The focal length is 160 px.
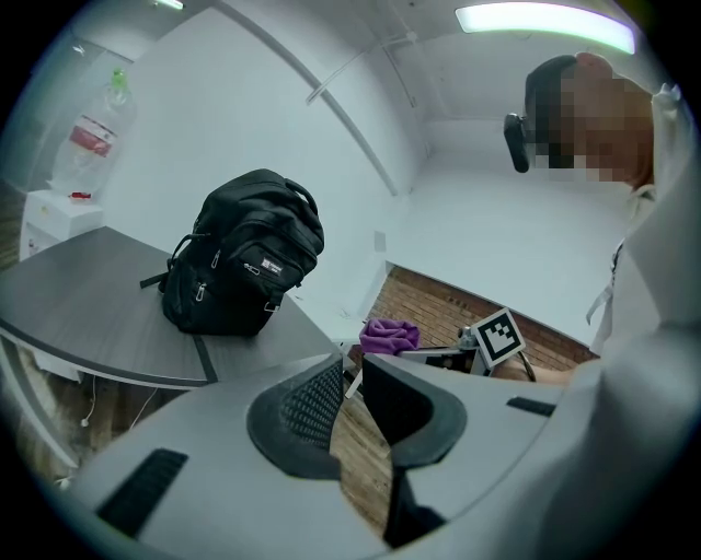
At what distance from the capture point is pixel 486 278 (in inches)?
45.11

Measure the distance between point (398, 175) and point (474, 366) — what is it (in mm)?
1875

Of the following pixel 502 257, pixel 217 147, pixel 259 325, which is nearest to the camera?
pixel 259 325

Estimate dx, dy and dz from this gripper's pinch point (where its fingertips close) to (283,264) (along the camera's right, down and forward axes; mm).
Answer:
(-186, -85, 311)

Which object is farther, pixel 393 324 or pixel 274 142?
pixel 274 142

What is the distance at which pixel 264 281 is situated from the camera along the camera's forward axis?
1.242 ft

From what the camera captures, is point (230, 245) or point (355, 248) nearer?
point (230, 245)

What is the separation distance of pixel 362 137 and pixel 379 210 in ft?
2.370

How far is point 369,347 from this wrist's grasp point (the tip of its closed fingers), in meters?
0.154

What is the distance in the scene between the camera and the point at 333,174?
115.4cm

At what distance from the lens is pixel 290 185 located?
0.377 meters

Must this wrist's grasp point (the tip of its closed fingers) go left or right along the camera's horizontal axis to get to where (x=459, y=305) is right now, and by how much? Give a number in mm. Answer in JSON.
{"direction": "right", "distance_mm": 976}

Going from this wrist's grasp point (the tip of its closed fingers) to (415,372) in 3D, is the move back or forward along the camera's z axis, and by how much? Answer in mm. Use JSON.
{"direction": "back", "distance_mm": 34}

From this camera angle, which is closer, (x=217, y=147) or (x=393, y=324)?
(x=393, y=324)

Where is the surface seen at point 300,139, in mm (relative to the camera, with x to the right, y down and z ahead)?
(-325, -894, 881)

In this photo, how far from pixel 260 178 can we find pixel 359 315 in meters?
1.652

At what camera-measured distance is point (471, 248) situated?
128.3cm

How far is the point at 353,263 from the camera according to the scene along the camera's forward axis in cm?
165.4

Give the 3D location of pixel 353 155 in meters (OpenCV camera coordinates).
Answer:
(0.022, -0.992, 1.194)

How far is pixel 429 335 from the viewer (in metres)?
1.398

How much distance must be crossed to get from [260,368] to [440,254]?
158.3 cm

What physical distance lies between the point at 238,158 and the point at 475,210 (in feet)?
6.405

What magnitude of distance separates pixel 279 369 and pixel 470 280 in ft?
5.085

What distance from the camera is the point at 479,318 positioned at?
120.2cm

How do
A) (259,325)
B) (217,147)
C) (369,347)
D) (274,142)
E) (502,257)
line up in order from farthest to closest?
(502,257)
(274,142)
(217,147)
(259,325)
(369,347)

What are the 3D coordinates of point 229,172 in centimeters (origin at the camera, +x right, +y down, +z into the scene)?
(-65.9, -56.7, 69.9)

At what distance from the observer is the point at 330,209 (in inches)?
49.64
